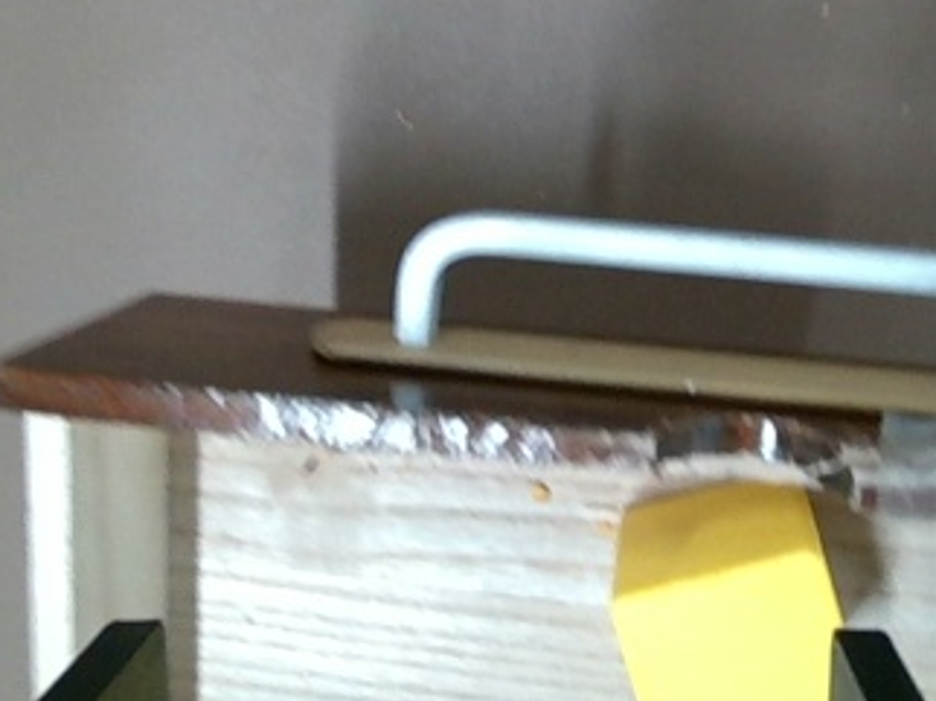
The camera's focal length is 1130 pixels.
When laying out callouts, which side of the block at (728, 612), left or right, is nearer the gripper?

left

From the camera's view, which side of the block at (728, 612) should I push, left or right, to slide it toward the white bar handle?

right

